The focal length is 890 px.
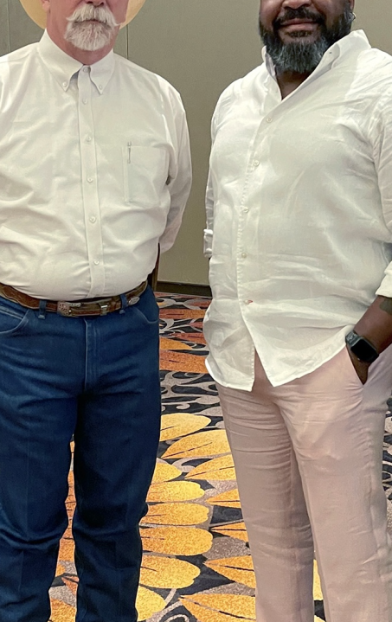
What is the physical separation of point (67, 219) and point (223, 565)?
4.40ft

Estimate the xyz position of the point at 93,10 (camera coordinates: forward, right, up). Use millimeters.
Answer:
(1765, -205, 597)

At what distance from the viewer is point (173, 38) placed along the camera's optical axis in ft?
20.6

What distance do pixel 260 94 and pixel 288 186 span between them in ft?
0.82

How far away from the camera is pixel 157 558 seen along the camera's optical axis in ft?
8.93

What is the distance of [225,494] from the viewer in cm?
315

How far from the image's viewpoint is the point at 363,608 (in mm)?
1761

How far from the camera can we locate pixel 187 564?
2682mm

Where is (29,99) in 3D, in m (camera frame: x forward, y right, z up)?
(1.82, -0.34, 0.44)

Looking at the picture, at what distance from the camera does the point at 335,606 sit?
1.78 m

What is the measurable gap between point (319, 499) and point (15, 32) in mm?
6011

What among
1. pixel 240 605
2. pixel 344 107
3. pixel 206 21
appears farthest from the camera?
pixel 206 21

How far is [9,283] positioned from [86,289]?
0.16 metres

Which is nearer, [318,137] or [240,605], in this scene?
[318,137]

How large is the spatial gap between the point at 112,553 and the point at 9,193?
0.81 meters

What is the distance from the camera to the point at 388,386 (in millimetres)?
1814

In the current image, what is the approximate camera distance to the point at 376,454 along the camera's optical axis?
176 centimetres

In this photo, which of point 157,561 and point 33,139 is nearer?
point 33,139

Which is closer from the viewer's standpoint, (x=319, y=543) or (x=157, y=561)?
(x=319, y=543)

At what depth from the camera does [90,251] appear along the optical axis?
5.88 ft

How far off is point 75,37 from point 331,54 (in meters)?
0.51

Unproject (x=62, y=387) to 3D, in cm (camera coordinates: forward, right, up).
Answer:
(181, -27, -15)

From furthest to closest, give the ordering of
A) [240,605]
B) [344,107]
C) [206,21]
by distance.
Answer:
[206,21] → [240,605] → [344,107]
